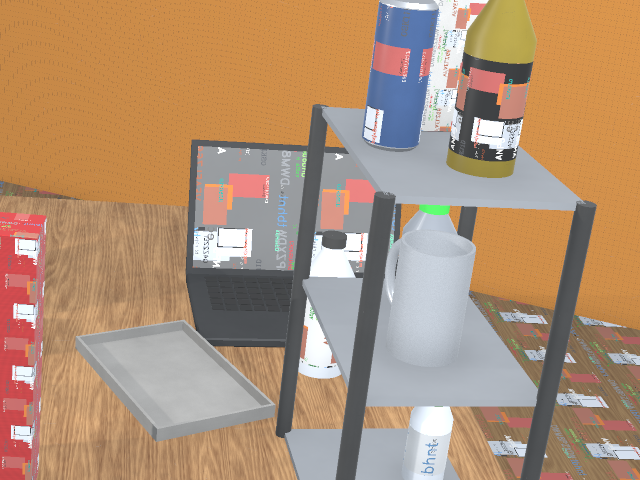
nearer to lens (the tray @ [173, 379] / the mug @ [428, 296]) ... mug
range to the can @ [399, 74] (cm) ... 103
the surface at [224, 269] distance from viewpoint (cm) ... 169
